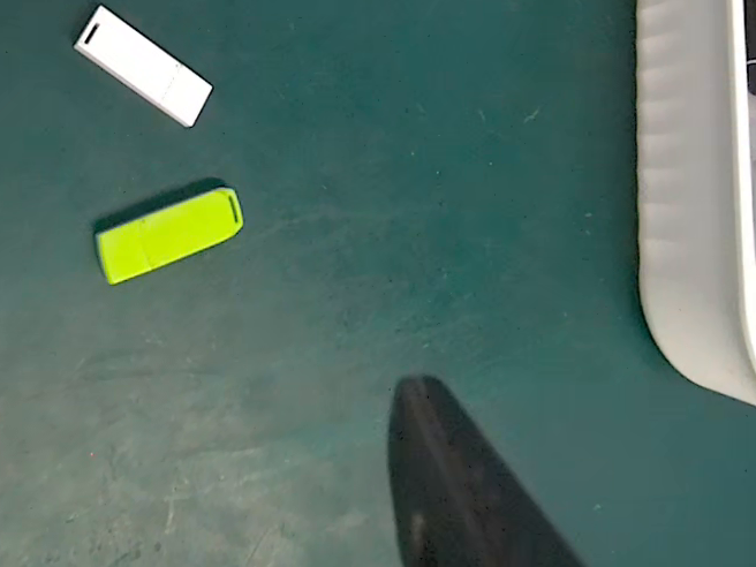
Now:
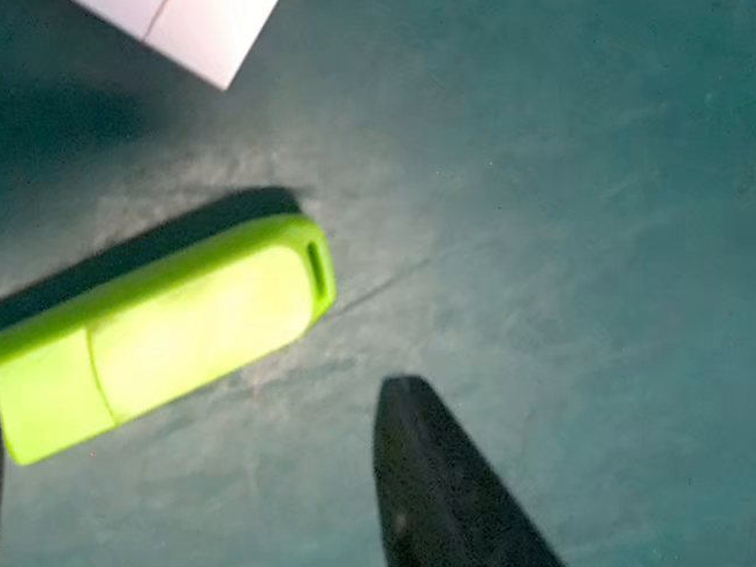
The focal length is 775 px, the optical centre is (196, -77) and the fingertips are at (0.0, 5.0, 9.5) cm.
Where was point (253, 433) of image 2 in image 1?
[210, 294]
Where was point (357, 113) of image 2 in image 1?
[245, 149]
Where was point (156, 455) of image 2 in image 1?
[169, 295]
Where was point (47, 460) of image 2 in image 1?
[124, 282]
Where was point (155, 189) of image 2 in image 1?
[164, 175]
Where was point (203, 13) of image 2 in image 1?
[181, 95]
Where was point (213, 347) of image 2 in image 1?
[191, 236]
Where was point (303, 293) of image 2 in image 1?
[227, 218]
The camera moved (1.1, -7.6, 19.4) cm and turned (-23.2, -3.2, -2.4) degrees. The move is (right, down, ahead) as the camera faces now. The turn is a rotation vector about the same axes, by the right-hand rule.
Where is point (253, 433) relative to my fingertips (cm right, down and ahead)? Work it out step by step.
In image 1: (210, 294)
Lens distortion: small
Without the rotation = (210, 294) rotated by (23.2, 3.2, 2.4) degrees = (243, -43)
Disparity in y = -43 - 433 = -476 px
Pixels from centre = -43 - (-77) = 34 px
Depth = (focal length * move down - pixels from centre * move ahead) / disparity = (775 * (-7.6) - 34 * 19.4) / (-476) = (-5890 - 659.6) / (-476) = -6549.6 / (-476) = 13.8 cm
Right of the camera ≈ 1.0 cm
Down from the camera ≈ 8.5 cm
From the fingertips = (right, down, depth) - fingertips = (1.0, 8.5, 13.8) - (0.0, 5.0, 9.5) = (1.0, 3.5, 4.3) cm
Between the fingers? no
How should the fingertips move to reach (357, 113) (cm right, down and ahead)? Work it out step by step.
In image 1: (245, 149)
Lens distortion: small, but non-square pixels can throw off triangulation
Estimated depth ≈ 13.4 cm
Right of the camera ≈ 2.8 cm
Down from the camera ≈ 3.1 cm
From the fingertips = (right, down, depth) - fingertips = (2.8, 3.1, 13.4) - (0.0, 5.0, 9.5) = (2.8, -1.9, 3.9) cm
Between the fingers? no
